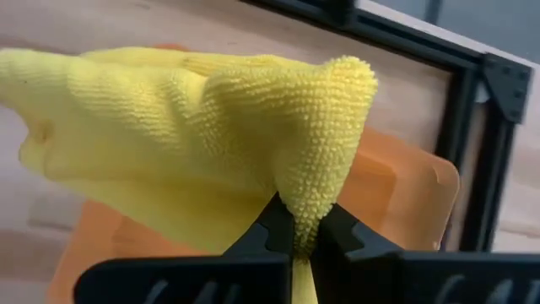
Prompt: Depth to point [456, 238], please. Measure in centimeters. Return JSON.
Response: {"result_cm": 29.5}

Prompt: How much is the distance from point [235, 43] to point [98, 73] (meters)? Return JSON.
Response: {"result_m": 0.168}

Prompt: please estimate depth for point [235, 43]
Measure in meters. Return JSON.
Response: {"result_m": 0.252}

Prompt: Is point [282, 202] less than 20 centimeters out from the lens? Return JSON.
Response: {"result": true}

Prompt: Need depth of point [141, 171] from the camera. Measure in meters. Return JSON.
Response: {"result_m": 0.110}

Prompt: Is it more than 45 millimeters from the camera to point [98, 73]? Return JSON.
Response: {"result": true}

